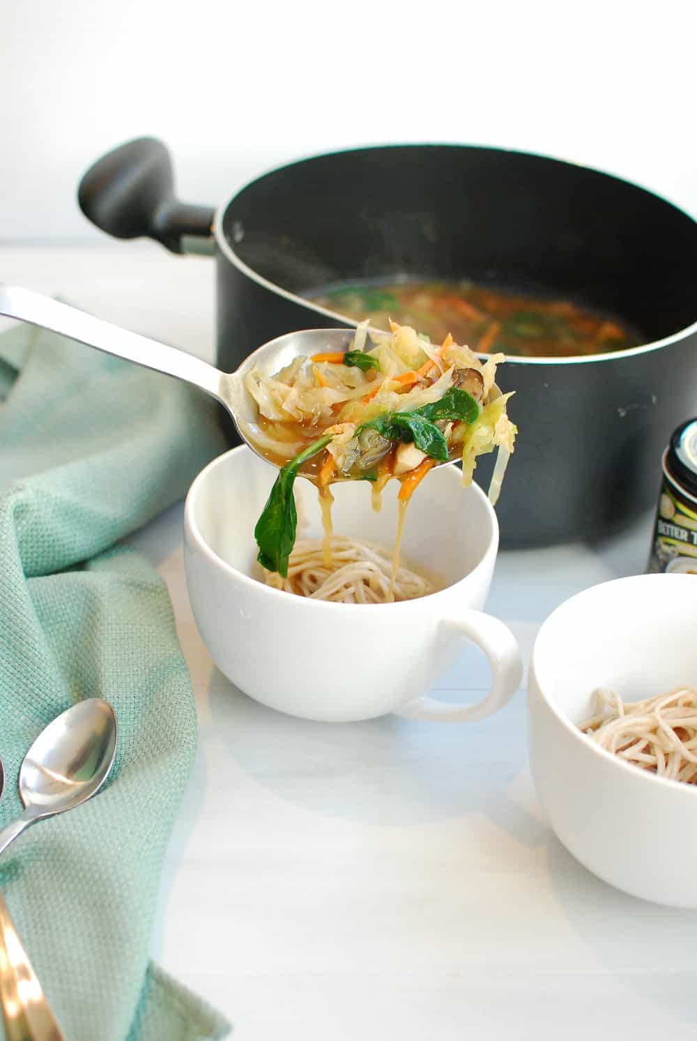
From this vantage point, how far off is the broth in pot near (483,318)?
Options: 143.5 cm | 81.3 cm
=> 81.3 cm
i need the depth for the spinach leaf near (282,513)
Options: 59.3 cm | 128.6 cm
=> 59.3 cm
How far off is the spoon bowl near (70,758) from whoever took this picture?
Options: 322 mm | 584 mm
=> 584 mm
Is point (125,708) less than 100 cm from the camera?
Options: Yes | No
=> Yes
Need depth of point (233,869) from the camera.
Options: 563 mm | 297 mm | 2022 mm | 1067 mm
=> 563 mm
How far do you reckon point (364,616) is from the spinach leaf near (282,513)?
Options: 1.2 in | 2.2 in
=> 2.2 in
